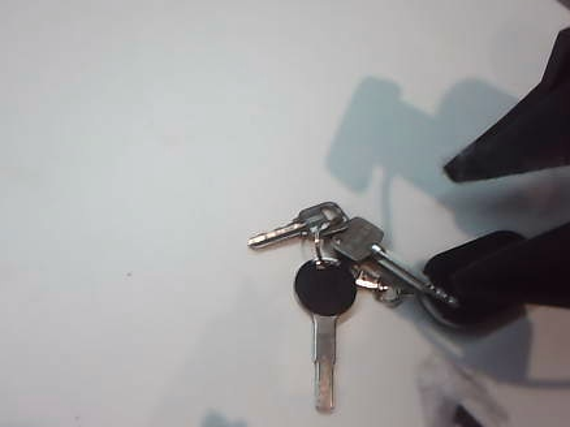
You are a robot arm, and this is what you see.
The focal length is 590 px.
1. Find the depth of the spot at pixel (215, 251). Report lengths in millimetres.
266 millimetres.
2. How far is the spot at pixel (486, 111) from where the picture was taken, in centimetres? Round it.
35 centimetres.
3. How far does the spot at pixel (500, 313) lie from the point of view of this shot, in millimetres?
285 millimetres.
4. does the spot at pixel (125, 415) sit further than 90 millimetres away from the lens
Yes.
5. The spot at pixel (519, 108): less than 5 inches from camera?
No.
